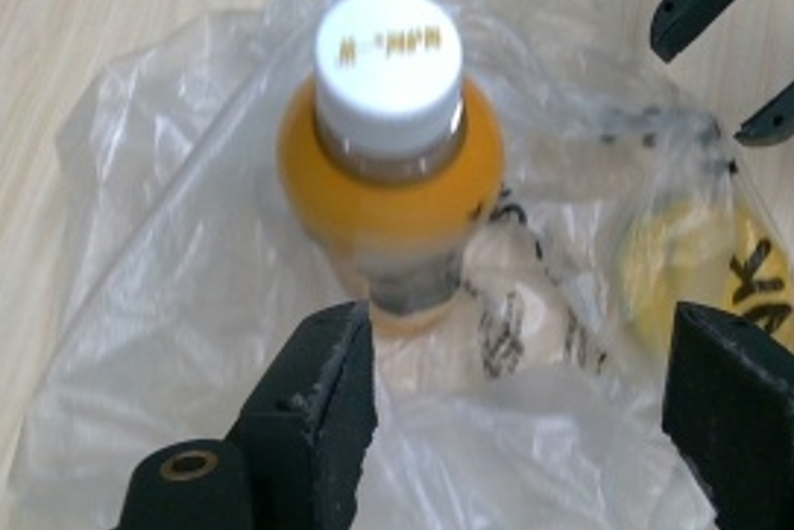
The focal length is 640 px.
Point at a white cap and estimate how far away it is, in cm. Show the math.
Location: (385, 39)
Endpoints: (317, 71), (461, 71)
Apparent size = 461 - 317 = 144 px
True size: about 2.8 cm
Depth = focal length * true size / apparent size = 640 * 2.8 / 144 = 12.4 cm
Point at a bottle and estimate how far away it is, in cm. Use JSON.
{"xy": [391, 150], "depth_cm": 13.4}
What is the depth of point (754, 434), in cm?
7.8
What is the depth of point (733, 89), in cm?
32.4
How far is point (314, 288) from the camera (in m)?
0.189
